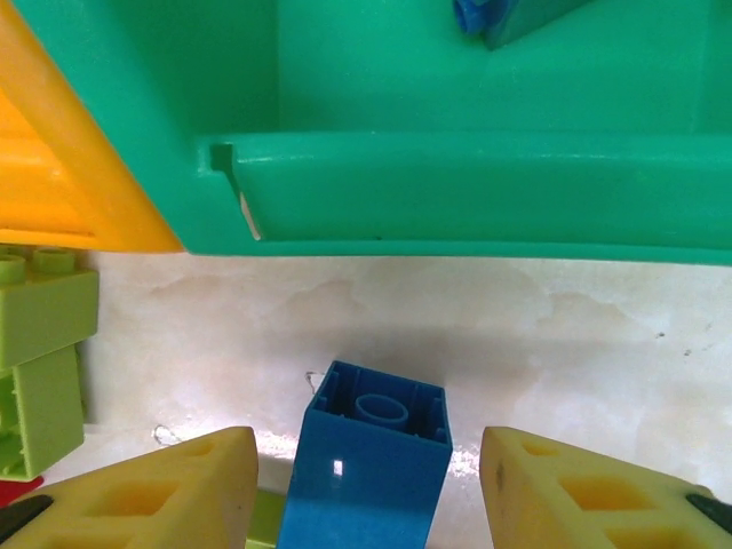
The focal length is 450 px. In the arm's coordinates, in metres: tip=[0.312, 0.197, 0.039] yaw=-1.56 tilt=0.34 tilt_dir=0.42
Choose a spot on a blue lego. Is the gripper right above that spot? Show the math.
Blue lego: pixel (366, 480)
Where the gripper would land: (369, 448)
Error right in the picture: about -0.001 m
Error up in the picture: about -0.007 m
Picture right, in the arm's axes = (cos(yaw), sin(yaw)) = (cos(-1.56), sin(-1.56)) = (0.011, -1.000)
Picture up, in the arm's axes = (-sin(yaw), cos(yaw)) = (1.000, 0.011)
Move = error right * picture right + error up * picture up = -0.001 * (0.011, -1.000) + (-0.007) * (1.000, 0.011) = (-0.007, 0.001) m
Goal = tip + move = (0.312, 0.197) + (-0.007, 0.001) = (0.305, 0.198) m
Distance to move = sqrt((-0.007)^2 + 0.001^2) = 0.007 m
Lined up (within 0.02 m)? 0.007 < 0.02, so yes
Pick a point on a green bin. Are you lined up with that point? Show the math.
Green bin: pixel (480, 189)
Where the gripper would land: (369, 448)
Error right in the picture: about 0.020 m
Error up in the picture: about 0.052 m
Picture right, in the arm's axes = (cos(yaw), sin(yaw)) = (cos(-1.56), sin(-1.56)) = (0.011, -1.000)
Picture up, in the arm's axes = (-sin(yaw), cos(yaw)) = (1.000, 0.011)
Move = error right * picture right + error up * picture up = 0.020 * (0.011, -1.000) + 0.052 * (1.000, 0.011) = (0.052, -0.019) m
Goal = tip + move = (0.312, 0.197) + (0.052, -0.019) = (0.364, 0.178) m
Distance to move = sqrt(0.052^2 + (-0.019)^2) = 0.055 m
Lined up (within 0.02 m)? 0.055 >= 0.02, so no
